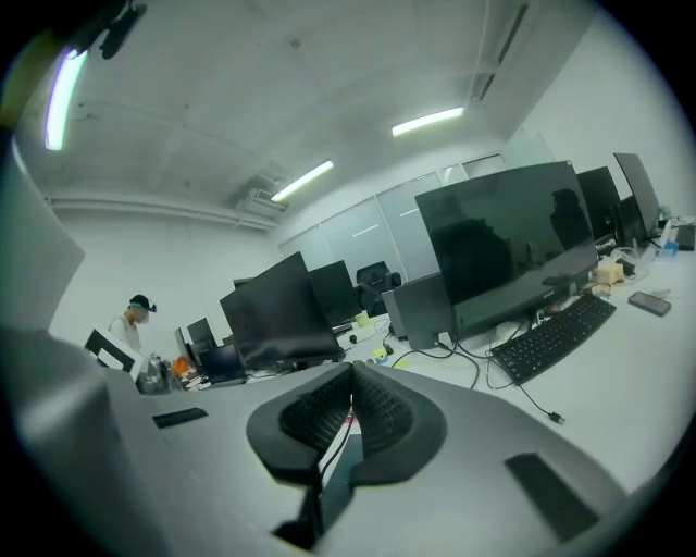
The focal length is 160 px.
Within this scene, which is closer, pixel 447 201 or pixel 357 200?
pixel 447 201

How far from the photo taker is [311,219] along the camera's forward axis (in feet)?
11.51

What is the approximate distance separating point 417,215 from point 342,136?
216.5 cm

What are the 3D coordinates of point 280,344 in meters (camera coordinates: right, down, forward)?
(-0.287, 0.260, 0.620)

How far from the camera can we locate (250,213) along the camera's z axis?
3106 mm

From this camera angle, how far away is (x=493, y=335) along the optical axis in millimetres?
431

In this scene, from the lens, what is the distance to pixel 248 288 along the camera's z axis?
2.081 ft

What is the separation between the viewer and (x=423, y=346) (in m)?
0.55

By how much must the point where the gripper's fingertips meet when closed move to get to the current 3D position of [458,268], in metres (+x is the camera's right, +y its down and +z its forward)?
(0.277, -0.084, 0.264)

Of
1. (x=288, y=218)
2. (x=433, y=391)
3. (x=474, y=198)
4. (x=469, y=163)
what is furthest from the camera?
(x=288, y=218)

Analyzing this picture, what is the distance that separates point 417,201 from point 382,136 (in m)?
3.78

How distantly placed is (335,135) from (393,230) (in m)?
2.19

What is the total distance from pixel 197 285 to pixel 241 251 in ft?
4.04

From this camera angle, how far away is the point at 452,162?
8.278 feet

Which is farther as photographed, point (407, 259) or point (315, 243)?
point (315, 243)

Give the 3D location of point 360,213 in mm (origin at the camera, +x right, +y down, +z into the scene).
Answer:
(204, -1340, 3169)

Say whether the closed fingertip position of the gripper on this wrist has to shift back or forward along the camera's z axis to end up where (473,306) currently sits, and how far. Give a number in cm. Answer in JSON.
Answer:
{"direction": "forward", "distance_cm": 26.4}

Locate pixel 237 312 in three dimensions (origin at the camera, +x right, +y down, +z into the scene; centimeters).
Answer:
(-54.8, 15.6, 70.5)

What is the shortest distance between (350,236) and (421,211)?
117.76 inches

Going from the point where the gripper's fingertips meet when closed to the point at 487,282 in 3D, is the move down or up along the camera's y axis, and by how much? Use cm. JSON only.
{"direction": "up", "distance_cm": 4.9}

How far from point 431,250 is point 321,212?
238.8 centimetres

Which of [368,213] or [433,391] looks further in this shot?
[368,213]

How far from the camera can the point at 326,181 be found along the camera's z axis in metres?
3.30

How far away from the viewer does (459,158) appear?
2.47 metres

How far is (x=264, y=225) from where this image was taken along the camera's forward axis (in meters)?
3.55

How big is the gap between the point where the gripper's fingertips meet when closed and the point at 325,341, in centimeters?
45.3

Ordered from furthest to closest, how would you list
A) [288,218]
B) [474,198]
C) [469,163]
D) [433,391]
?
[288,218]
[469,163]
[474,198]
[433,391]
